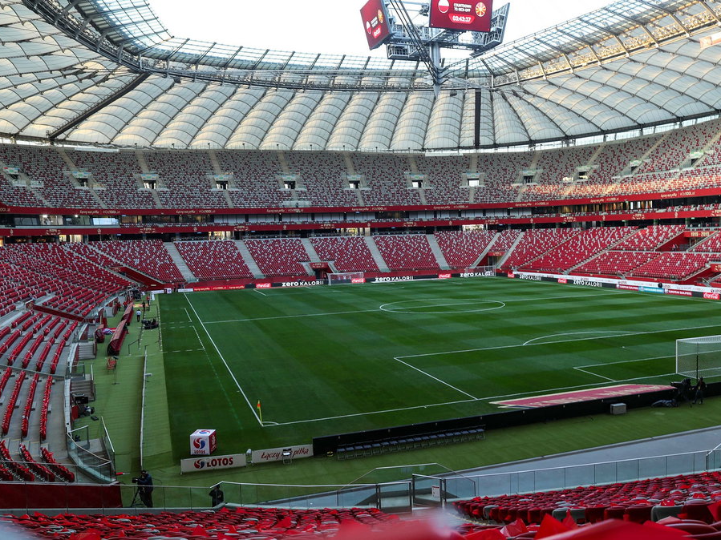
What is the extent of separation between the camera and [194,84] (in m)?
72.3

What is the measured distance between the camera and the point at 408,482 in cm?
1684

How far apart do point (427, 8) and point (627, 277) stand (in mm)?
37265

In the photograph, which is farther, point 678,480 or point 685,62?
point 685,62

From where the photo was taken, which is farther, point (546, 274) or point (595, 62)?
point (546, 274)

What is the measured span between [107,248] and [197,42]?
32.7 m

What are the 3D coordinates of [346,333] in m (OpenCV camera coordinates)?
(-0.98, 4.55, 42.47)

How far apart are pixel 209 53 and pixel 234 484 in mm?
56438

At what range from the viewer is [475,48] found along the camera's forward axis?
49.8m

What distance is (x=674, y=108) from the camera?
75.6m

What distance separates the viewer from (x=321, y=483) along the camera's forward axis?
1942 cm

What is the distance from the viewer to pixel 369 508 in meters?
15.4

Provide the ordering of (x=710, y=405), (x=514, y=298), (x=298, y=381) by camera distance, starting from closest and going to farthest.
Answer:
(x=710, y=405)
(x=298, y=381)
(x=514, y=298)

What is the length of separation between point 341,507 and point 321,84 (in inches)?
2550

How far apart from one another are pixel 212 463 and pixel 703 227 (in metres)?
68.1

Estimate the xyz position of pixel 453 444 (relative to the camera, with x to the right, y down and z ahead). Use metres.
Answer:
(3.53, 6.58, 22.22)

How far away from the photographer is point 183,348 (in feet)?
131

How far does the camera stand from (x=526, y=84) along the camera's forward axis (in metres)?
76.7

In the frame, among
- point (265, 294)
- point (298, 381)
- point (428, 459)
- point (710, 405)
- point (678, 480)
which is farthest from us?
point (265, 294)

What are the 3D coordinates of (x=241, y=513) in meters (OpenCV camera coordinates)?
(-2.79, 5.78, 14.27)

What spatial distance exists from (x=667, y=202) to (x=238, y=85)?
187ft

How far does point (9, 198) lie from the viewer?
2988 inches

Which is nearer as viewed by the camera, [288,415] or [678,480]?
[678,480]
